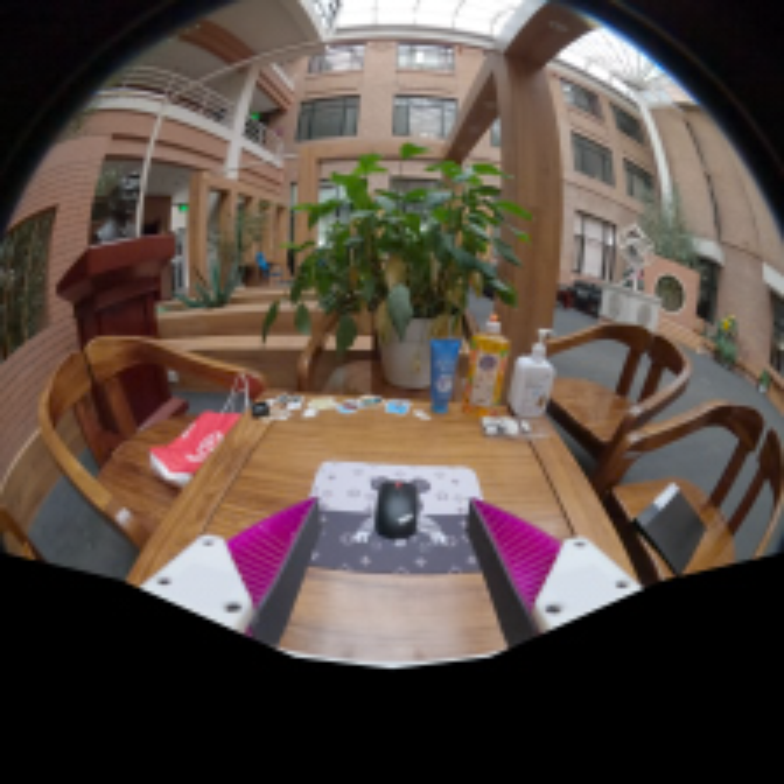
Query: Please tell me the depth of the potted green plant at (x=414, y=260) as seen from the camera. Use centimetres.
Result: 103 cm.
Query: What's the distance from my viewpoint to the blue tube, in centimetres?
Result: 61 cm.
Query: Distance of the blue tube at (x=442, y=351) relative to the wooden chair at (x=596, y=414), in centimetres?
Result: 82 cm.
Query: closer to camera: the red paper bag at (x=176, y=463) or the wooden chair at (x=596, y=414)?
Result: The red paper bag.
